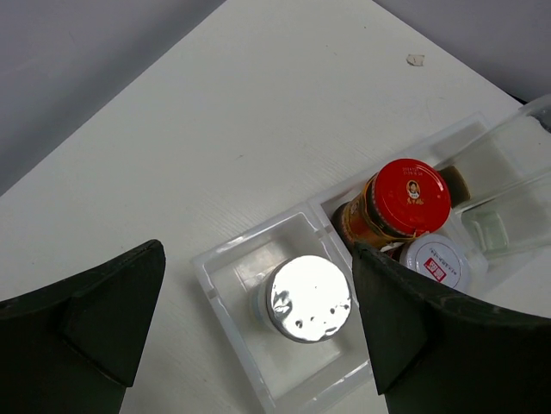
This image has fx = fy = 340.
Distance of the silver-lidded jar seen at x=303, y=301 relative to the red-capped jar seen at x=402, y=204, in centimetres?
~11.4 cm
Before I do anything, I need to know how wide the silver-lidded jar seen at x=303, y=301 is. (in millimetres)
~56 mm
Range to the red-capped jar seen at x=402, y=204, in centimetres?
~26.5 cm
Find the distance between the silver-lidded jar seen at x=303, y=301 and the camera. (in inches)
~8.6 in
